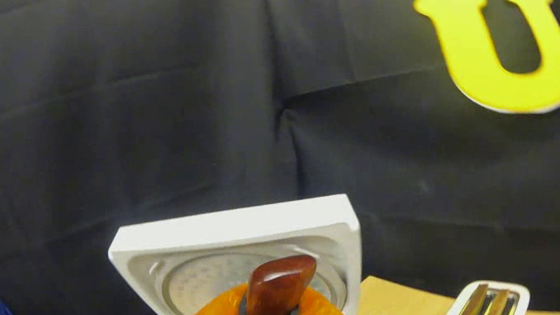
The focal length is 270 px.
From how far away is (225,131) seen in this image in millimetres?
777

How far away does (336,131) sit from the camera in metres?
0.650

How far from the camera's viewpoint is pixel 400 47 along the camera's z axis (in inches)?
20.16

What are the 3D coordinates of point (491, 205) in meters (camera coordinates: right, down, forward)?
(0.441, 0.104, 0.413)

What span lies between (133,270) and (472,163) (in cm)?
58.2

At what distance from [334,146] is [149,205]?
578mm

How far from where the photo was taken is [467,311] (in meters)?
0.211

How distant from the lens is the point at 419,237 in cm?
55.7

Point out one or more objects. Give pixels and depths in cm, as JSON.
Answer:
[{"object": "lid", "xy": [239, 244], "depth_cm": 16.5}, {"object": "spoon handle", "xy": [276, 298], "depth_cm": 9.3}]

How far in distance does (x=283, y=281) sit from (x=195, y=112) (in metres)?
0.790

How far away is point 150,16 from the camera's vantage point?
2.256 feet

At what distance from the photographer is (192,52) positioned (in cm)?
77.7

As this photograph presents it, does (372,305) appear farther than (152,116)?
No

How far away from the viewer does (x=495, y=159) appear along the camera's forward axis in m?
0.398

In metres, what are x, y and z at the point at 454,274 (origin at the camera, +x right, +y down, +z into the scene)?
(0.458, 0.330, 0.515)

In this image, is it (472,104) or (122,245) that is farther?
(472,104)

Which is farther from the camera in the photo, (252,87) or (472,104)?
(252,87)

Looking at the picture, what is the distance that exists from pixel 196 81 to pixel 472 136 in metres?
0.779
